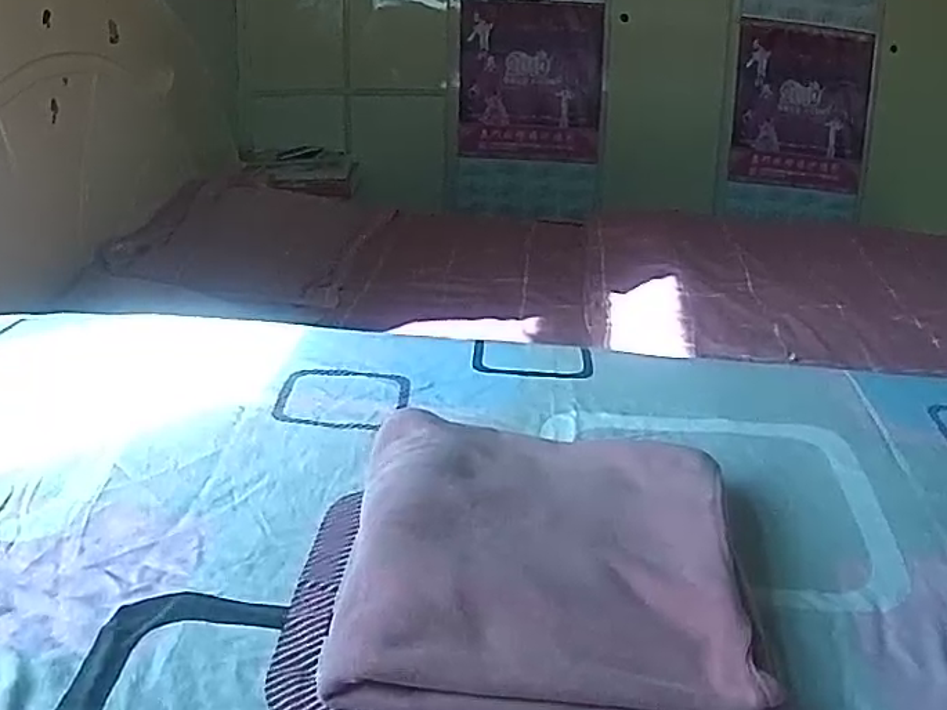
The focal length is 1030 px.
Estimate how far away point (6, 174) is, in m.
1.466
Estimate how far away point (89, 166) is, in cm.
175.5
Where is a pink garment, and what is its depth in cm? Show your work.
Location: (519, 579)
Endpoints: (351, 558), (739, 588)
Apparent span = √((739 − 351)² + (588 − 558)²) = 389 px
True span ≈ 22.0 cm
Depth = focal length × true span / apparent span = 1030 × 22.0 / 389 = 58.3 cm
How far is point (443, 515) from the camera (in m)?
0.612
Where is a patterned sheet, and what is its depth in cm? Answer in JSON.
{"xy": [20, 540], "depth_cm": 64.1}
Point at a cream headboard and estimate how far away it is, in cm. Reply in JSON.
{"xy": [43, 104], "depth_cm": 155.1}
